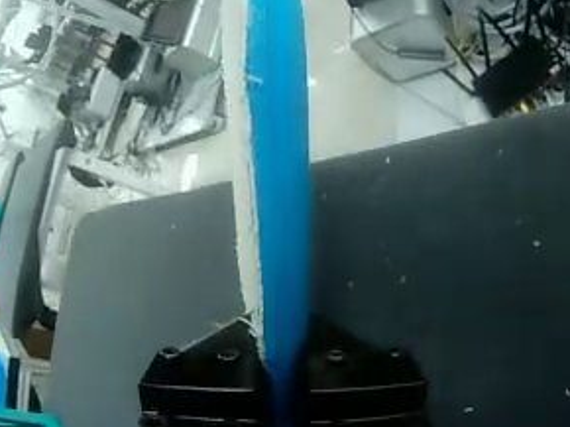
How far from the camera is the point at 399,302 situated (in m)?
0.20

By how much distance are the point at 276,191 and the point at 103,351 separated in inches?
17.36

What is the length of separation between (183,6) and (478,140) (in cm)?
190.4

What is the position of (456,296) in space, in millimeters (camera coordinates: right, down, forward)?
(79, 40, 179)

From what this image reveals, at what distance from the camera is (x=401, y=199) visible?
0.22 m

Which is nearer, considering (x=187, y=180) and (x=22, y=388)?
(x=22, y=388)

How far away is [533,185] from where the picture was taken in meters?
0.16

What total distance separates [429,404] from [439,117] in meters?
0.89

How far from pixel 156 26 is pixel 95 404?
66.16 inches

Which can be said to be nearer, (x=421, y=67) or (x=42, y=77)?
(x=421, y=67)

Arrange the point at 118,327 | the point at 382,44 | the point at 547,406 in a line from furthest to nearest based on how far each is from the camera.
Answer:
the point at 382,44 → the point at 118,327 → the point at 547,406

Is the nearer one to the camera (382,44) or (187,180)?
(382,44)

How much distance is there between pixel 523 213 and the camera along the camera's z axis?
0.17 metres

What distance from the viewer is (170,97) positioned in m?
2.13

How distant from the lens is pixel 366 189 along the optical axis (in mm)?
236

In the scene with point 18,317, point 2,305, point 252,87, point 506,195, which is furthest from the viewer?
point 2,305

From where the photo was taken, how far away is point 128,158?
2.53m

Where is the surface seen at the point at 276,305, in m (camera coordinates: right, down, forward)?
(-0.002, 0.021, 0.094)

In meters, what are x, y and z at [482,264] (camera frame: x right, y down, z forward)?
(0.090, 0.025, 0.174)

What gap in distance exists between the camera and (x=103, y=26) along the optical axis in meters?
1.78

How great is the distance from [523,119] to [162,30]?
182.2cm

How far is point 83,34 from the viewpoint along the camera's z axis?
2.88 metres

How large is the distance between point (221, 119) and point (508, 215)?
5.607 feet
